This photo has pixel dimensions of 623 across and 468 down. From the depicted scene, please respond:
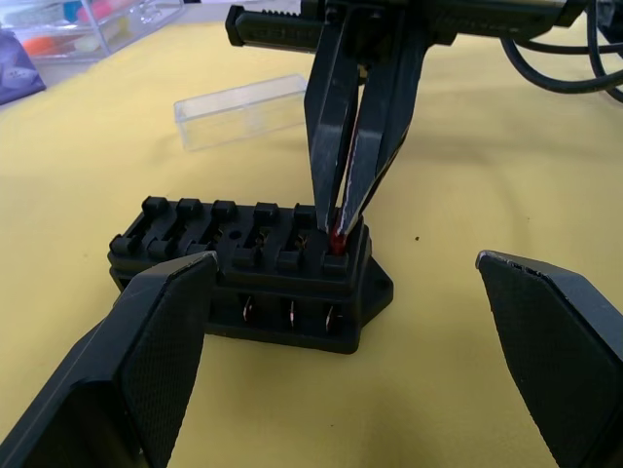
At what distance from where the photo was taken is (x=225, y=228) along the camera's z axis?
0.465 ft

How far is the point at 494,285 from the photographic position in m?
0.095

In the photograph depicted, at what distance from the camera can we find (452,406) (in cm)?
11.1

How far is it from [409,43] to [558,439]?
0.117m

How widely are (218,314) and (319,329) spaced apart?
37 millimetres

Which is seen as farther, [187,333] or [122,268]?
[122,268]

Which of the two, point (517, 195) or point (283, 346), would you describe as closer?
point (283, 346)

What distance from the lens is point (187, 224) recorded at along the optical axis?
145 millimetres

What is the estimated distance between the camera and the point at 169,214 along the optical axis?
0.148 metres

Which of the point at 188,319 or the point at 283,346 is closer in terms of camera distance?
the point at 188,319

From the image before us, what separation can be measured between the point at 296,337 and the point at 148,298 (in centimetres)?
6.7

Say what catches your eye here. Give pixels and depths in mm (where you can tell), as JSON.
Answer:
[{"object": "fuse box", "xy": [249, 272], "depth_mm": 122}, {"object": "clear cover", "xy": [242, 109]}]

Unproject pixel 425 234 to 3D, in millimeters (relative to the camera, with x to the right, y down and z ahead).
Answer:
(50, 1, 166)

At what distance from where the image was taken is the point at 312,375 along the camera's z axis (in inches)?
4.87

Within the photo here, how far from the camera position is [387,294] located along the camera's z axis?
0.450 ft

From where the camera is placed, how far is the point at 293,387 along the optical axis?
0.121 m

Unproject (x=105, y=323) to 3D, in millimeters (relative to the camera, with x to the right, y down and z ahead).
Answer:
(-35, 15, 65)

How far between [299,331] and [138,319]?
6.9cm
